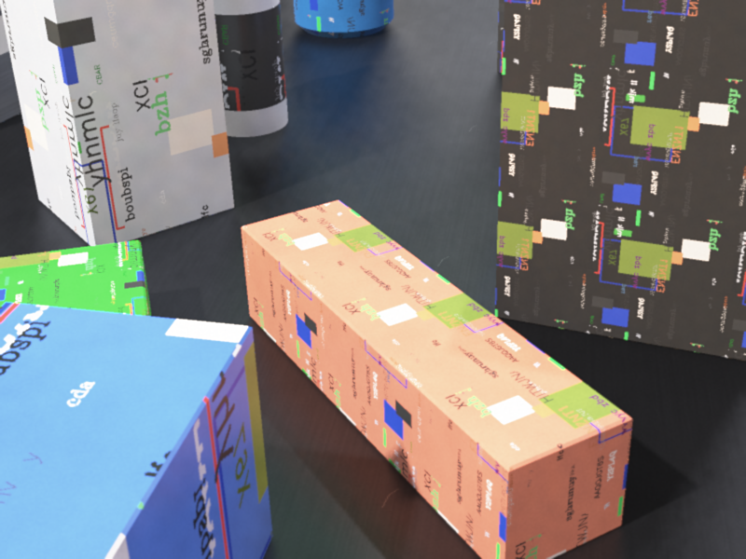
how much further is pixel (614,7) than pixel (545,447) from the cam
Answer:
Roughly 0.061 m
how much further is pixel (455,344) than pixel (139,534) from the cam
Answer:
Roughly 0.112 m
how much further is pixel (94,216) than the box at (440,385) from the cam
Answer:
Roughly 0.159 m
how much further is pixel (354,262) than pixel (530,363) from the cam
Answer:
Roughly 0.059 m
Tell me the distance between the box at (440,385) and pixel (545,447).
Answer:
Roughly 0.040 m
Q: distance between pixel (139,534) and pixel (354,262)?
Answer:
Roughly 0.176 m
